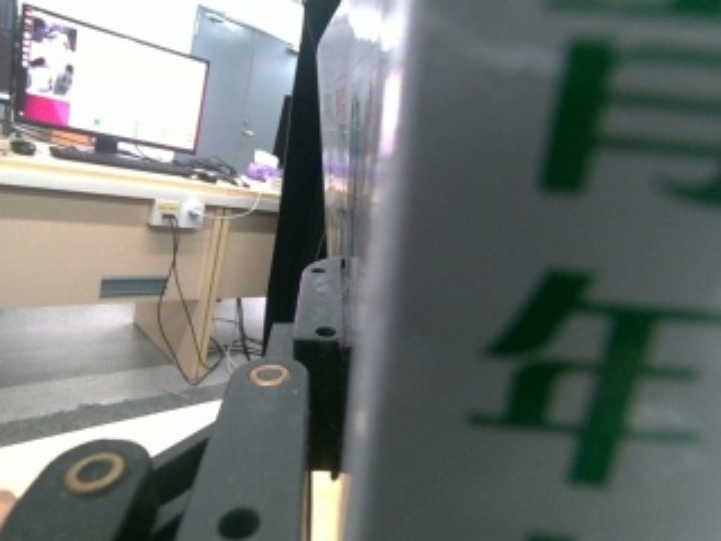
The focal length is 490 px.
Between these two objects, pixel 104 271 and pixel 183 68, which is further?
pixel 183 68

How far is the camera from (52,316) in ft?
6.60

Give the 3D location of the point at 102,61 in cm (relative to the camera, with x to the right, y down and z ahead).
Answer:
(-87.9, -71.0, 161.2)

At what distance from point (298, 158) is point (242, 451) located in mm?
1528

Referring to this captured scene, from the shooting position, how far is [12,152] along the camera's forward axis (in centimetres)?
131.9

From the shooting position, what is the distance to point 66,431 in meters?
1.39

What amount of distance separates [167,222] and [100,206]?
0.21 meters

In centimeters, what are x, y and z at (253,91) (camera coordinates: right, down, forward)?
(-114.3, -190.6, 513.8)

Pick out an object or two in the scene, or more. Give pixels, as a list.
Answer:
- cover [580,280]

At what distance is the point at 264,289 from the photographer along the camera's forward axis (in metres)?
1.92

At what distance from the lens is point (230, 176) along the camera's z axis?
1873 mm

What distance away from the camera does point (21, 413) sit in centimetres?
140.5

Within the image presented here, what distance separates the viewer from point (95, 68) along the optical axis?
160.5 centimetres

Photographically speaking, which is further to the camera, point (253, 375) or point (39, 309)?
point (39, 309)

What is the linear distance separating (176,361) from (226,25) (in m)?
4.04

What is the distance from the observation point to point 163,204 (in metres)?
1.52

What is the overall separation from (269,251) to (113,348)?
0.74 metres

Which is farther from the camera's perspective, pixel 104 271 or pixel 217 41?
pixel 217 41
